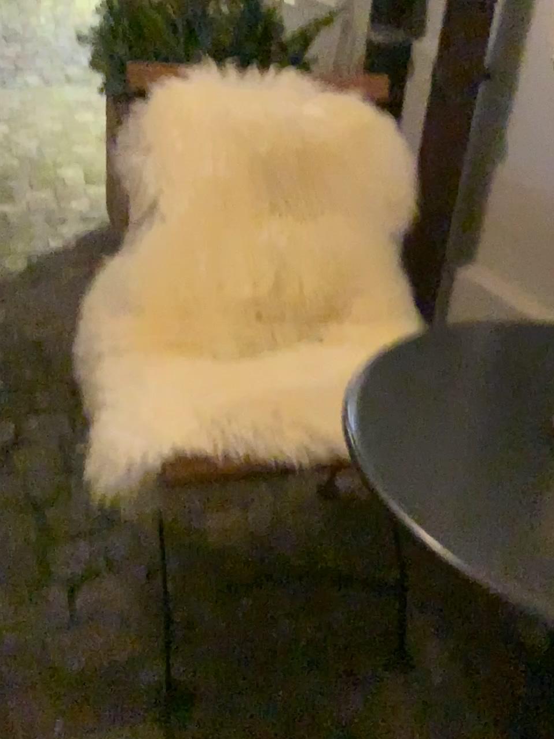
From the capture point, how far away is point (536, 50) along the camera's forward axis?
1.91 metres

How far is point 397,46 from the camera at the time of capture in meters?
2.29

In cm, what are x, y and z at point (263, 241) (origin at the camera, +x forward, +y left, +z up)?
(153, 2, 21)

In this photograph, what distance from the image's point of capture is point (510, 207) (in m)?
2.04

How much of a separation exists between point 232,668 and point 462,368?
0.82 meters

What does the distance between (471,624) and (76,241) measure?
169 centimetres

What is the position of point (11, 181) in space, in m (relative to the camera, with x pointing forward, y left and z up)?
(3.17, 0.90, 0.64)

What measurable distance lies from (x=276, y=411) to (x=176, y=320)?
294 millimetres

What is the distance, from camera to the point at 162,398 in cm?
129

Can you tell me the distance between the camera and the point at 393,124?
2193mm

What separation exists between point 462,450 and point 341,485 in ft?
3.52

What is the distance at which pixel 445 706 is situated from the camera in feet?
4.87

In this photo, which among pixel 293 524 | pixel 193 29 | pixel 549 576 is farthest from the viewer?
pixel 193 29

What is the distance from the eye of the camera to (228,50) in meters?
2.38

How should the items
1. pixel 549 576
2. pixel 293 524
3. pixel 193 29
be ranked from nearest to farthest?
pixel 549 576, pixel 293 524, pixel 193 29

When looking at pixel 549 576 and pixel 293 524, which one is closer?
pixel 549 576

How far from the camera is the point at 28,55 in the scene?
4479 millimetres

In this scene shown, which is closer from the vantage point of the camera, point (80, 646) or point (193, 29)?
point (80, 646)

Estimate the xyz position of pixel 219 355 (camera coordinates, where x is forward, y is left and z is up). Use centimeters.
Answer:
(152, 9, 2)

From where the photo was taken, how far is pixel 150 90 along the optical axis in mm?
1458

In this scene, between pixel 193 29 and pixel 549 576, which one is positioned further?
pixel 193 29

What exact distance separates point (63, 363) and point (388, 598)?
100cm

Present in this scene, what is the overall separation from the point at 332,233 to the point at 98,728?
0.86 m
